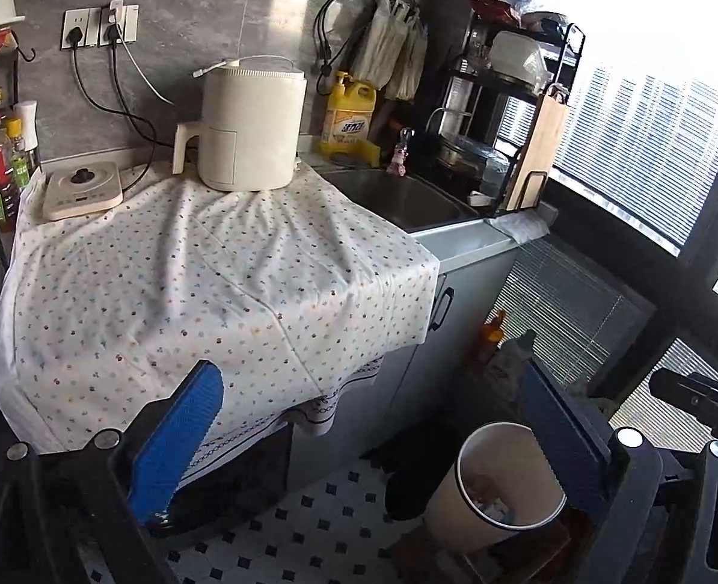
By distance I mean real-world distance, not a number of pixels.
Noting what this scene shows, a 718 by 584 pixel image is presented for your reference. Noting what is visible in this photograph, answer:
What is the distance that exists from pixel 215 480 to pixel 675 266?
1.235 m

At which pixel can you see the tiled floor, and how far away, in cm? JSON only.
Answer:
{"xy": [270, 565], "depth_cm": 89.4}

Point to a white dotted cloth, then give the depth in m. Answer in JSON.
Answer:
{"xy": [198, 282], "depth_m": 0.485}

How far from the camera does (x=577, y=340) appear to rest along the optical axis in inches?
38.97

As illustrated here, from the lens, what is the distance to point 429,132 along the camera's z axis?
1022 millimetres

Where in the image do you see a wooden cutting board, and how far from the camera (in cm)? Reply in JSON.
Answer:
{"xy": [539, 154], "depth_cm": 77.9}

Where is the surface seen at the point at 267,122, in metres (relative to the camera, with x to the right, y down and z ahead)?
(-0.177, -0.318, 0.634)

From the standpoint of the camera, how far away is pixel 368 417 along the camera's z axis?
990 mm

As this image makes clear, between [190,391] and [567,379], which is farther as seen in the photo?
[567,379]

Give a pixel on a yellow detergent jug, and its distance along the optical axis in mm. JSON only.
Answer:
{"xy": [347, 119], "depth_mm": 946}

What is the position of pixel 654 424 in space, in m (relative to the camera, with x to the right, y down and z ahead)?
(0.885, 0.430, 0.801)

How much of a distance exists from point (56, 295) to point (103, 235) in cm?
16.2

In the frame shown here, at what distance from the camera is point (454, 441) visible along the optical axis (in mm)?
1334

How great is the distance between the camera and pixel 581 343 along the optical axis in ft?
3.226

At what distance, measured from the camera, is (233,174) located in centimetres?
67.5

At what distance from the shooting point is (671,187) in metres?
0.686

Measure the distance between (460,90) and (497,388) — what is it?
0.964m

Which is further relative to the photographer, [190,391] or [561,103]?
[561,103]

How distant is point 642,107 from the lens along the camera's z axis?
0.683 m

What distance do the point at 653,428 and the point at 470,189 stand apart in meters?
0.932
